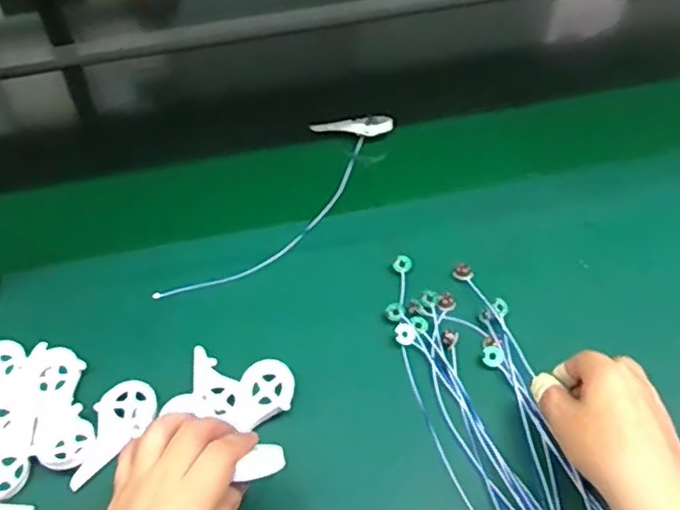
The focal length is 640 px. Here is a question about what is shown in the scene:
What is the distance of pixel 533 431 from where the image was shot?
1.662 ft

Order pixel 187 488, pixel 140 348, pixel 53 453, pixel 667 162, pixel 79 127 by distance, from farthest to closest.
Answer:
1. pixel 79 127
2. pixel 667 162
3. pixel 140 348
4. pixel 53 453
5. pixel 187 488

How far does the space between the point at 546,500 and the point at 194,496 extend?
0.25 meters

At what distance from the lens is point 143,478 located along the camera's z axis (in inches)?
14.99

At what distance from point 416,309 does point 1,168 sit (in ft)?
3.56

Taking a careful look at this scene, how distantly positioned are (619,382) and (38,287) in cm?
51.9

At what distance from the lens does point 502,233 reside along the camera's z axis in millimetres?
652

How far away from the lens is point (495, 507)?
18.44 inches

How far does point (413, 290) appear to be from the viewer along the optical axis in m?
0.60

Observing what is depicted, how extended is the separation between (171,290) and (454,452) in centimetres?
29.5

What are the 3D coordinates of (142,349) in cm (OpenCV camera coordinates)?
(-17.6, 8.4, 55.3)

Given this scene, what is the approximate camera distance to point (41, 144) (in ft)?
4.34

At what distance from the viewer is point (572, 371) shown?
19.11 inches

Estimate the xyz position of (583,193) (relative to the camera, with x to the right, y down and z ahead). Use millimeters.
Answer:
(256, -65, 695)

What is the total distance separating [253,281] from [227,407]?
0.14 m

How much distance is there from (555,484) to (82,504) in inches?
13.94

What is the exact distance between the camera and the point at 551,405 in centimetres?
46.3

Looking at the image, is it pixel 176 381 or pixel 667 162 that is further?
pixel 667 162

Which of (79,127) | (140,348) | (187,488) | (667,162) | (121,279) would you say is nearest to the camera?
(187,488)

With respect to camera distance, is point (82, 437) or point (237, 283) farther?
point (237, 283)

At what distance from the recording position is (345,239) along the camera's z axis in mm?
639

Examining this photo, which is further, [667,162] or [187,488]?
[667,162]

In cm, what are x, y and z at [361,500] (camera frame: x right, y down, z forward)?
(1.6, 18.8, 48.7)
